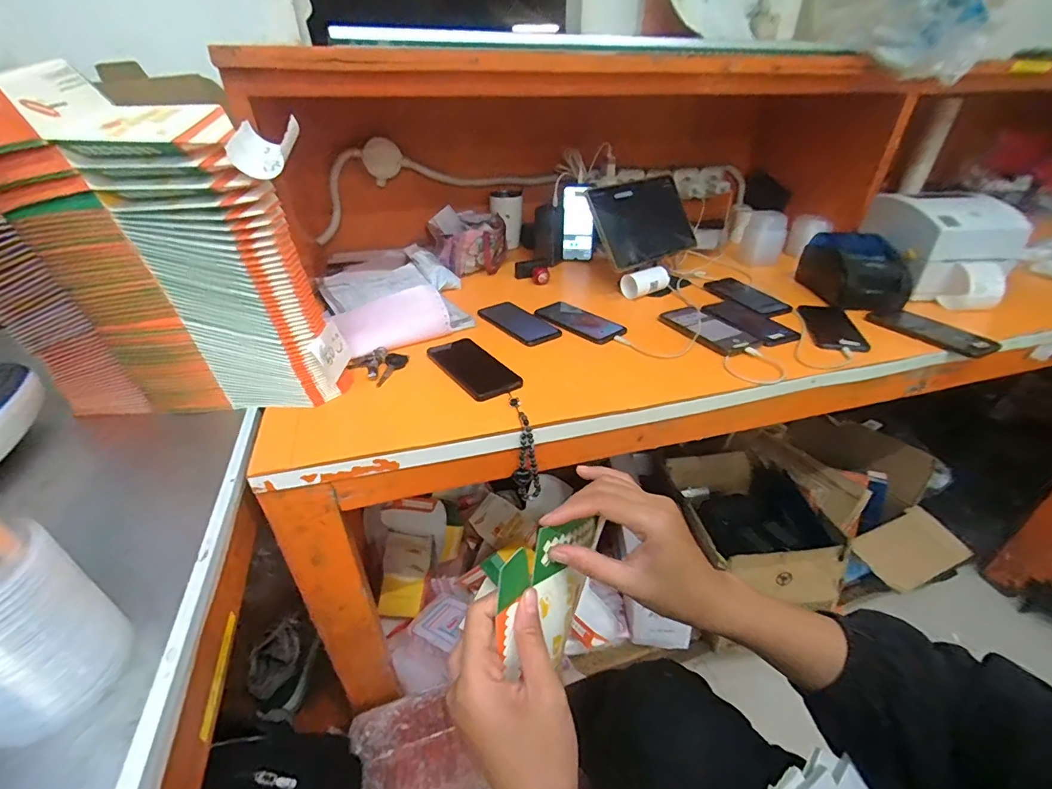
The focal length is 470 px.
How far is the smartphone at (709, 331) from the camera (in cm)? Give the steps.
Edge pixels: (659, 316), (758, 345)
Physical size across the view ≈ 17.7 cm
Apparent size = √((758 − 659)² + (345 − 316)²) = 103 px
Depth = focal length × physical size / apparent size = 470 × 17.7 / 103 = 80.8 cm
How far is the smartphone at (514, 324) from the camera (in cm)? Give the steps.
Edge pixels: (477, 312), (561, 335)
Physical size across the view ≈ 15.4 cm
Apparent size = √((561 − 477)² + (335 − 312)²) = 87 px
Depth = focal length × physical size / apparent size = 470 × 15.4 / 87 = 83.2 cm
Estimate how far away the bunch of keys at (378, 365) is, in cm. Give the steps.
Edge pixels: (347, 368), (409, 359)
Physical size across the view ≈ 9.3 cm
Apparent size = √((409 − 347)² + (368 − 359)²) = 63 px
Depth = focal length × physical size / apparent size = 470 × 9.3 / 63 = 69.4 cm
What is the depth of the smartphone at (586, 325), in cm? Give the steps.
Edge pixels: (540, 308), (616, 337)
Physical size across the view ≈ 14.3 cm
Apparent size = √((616 − 540)² + (337 − 308)²) = 81 px
Depth = focal length × physical size / apparent size = 470 × 14.3 / 81 = 83.0 cm
